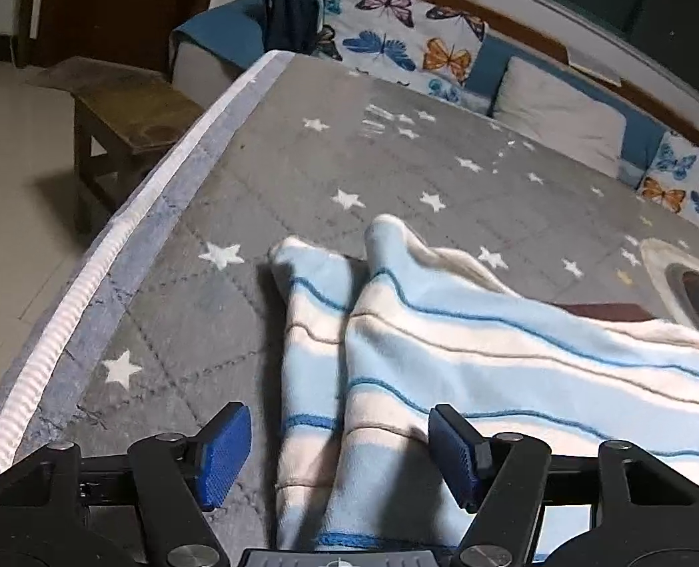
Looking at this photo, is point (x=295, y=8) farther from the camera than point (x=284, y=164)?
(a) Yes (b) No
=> a
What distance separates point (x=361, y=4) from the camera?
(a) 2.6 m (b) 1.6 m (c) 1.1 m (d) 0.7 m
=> b
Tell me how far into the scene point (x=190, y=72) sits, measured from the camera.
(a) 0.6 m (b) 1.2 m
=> b
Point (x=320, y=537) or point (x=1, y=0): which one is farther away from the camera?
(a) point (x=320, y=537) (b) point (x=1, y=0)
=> b
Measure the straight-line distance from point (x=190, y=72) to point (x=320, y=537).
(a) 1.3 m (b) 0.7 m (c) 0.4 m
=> a
